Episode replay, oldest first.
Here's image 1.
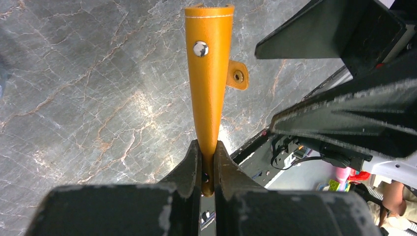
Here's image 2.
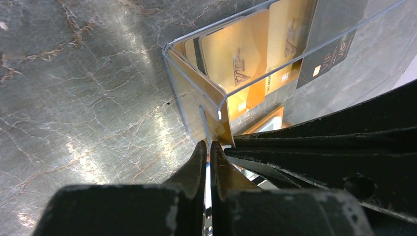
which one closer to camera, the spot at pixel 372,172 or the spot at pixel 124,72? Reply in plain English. Of the spot at pixel 372,172 and the spot at pixel 124,72, nearest the camera position is the spot at pixel 372,172.
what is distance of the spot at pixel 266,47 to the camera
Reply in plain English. Along the camera's viewing axis, the spot at pixel 266,47 is 17.0 centimetres out.
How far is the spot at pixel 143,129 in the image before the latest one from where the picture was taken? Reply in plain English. The camera sees the spot at pixel 143,129 in the image before the latest one at a depth of 25.6 centimetres.
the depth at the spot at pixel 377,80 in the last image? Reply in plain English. The camera depth at the spot at pixel 377,80 in the last image is 42.3 centimetres.
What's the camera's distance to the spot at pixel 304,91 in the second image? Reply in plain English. In camera coordinates, the spot at pixel 304,91 in the second image has a depth of 26.6 centimetres.
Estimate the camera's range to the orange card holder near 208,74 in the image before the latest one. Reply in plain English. Along the camera's viewing axis, the orange card holder near 208,74 in the image before the latest one is 9.5 centimetres out.
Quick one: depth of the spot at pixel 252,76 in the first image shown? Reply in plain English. Relative to the camera, the spot at pixel 252,76 in the first image shown sits at a depth of 34.8 centimetres.
